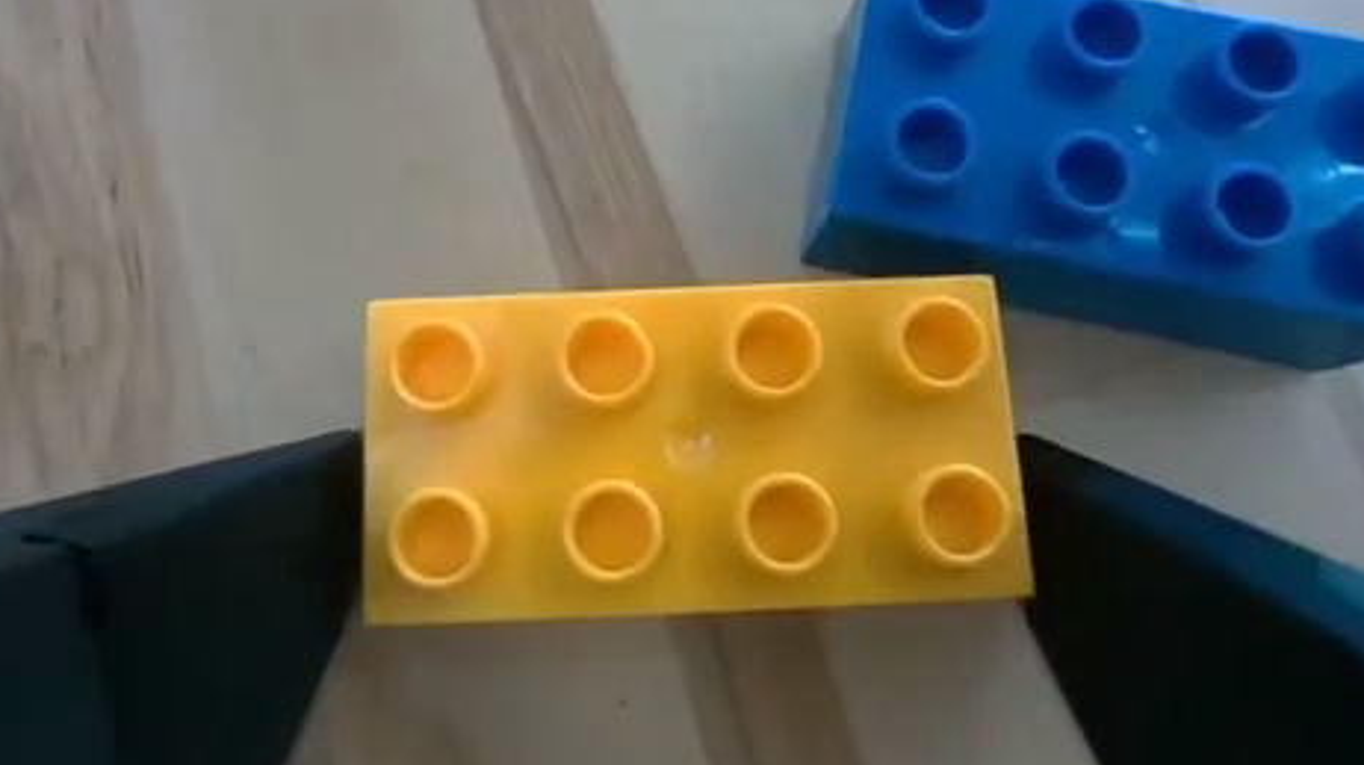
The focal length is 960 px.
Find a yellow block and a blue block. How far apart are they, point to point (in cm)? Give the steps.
Yellow block: pixel (668, 447), depth: about 8.8 cm
Blue block: pixel (1167, 160), depth: about 9.6 cm
Difference in the image plane: about 5.8 cm
Depth difference = 9.6 - 8.8 = 0.8 cm
Straight-line distance = sqrt(difference in the image plane^2 + depth difference^2) = sqrt(5.8^2 + 0.8^2) = 5.9 cm
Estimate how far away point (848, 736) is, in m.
0.102
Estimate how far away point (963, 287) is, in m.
0.090
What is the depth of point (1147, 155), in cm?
9.7
